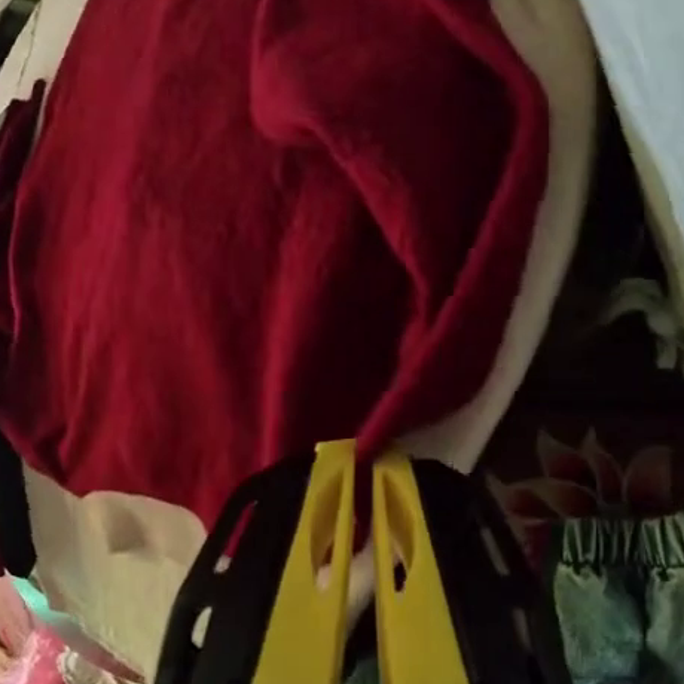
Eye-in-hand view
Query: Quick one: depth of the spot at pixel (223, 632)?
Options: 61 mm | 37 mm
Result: 61 mm
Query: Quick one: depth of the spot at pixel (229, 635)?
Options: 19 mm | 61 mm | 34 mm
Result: 61 mm
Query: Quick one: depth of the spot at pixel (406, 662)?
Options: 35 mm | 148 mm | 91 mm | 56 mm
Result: 56 mm
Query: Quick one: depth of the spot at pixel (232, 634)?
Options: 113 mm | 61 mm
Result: 61 mm
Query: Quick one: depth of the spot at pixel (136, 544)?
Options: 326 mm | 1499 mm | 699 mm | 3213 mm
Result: 326 mm
